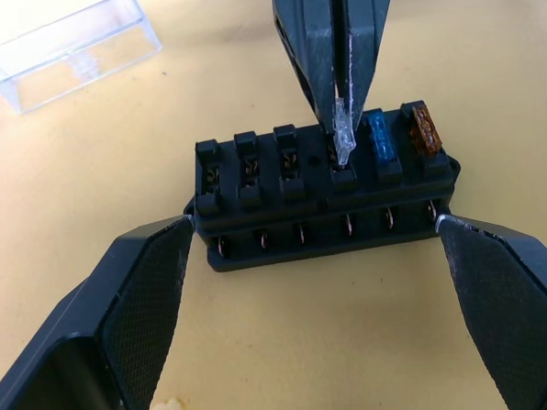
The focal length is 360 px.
Question: Can you tell how far the amber fuse @ x=424, y=131 is from the camera?
Answer: about 11.7 centimetres

Question: Estimate depth: the blue fuse @ x=378, y=137.
Answer: about 11.9 centimetres

Question: Depth reading at the fuse box @ x=318, y=199?
Answer: about 11.9 centimetres

